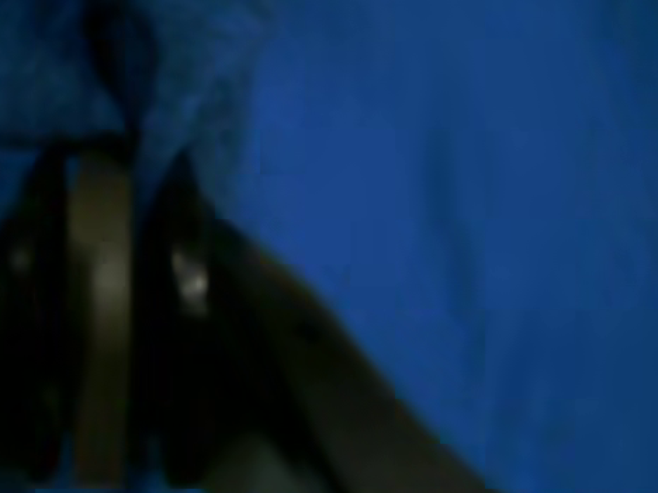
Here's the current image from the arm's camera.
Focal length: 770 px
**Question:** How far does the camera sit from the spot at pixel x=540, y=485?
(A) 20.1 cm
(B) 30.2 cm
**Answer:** (B) 30.2 cm

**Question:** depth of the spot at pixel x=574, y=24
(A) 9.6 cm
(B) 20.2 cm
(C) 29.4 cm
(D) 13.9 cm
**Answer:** (C) 29.4 cm

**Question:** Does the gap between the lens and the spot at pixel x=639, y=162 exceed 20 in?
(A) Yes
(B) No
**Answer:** (B) No

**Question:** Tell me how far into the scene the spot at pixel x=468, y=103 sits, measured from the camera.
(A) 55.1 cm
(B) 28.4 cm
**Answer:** (B) 28.4 cm

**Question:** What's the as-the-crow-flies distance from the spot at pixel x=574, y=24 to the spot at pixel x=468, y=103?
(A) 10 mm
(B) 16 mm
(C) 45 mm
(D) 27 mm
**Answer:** (C) 45 mm

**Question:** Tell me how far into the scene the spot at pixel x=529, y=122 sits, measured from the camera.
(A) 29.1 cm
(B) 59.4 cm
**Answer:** (A) 29.1 cm

